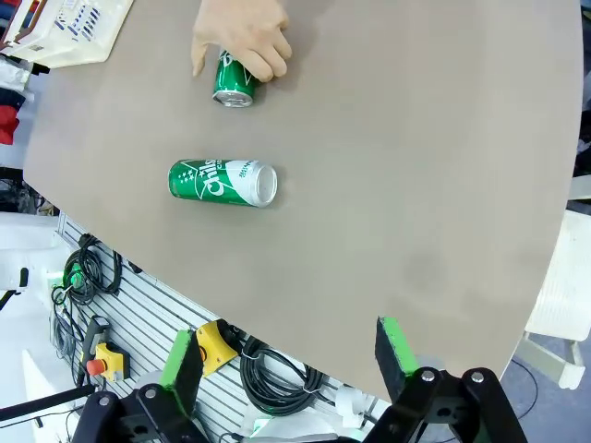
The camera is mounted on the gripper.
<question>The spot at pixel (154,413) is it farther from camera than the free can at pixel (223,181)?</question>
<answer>No.</answer>
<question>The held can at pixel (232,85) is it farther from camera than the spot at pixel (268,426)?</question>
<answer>No.</answer>
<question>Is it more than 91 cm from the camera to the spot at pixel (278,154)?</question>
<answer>No.</answer>
